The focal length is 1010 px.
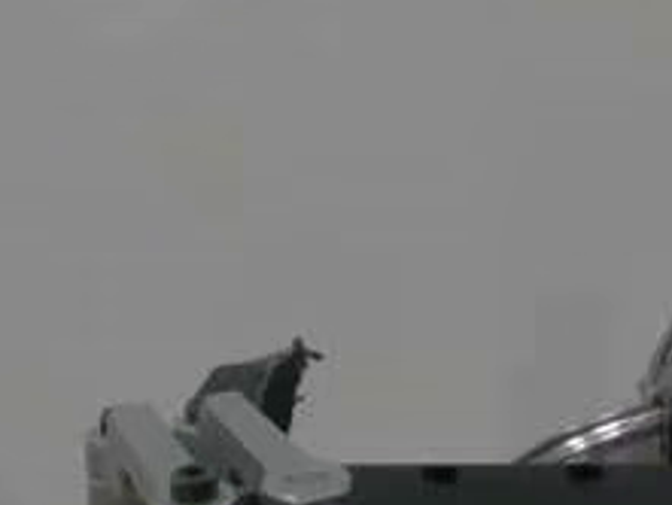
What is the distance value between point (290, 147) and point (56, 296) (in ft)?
0.59

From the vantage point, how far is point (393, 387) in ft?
2.32

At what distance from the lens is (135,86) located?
672 millimetres

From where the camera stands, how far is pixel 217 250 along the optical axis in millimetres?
689

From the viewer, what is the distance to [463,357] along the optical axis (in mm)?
707

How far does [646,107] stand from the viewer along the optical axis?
695 millimetres

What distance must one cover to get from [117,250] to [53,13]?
0.526ft

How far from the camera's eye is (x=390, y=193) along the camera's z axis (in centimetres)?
69.1

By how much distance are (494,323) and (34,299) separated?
1.011 ft

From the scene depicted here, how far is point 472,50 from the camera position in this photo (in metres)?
0.68

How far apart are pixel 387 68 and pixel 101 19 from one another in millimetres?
191

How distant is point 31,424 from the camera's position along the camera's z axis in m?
0.70

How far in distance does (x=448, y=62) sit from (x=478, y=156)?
0.07 metres

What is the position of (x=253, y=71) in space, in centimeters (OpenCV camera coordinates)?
(-5.4, -12.2, 67.5)

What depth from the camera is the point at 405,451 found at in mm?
711

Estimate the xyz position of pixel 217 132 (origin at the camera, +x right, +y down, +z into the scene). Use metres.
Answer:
(-0.078, -0.081, 0.679)

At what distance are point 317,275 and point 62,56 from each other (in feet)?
0.73

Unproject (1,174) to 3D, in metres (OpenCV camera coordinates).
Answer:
(-0.216, -0.052, 0.675)
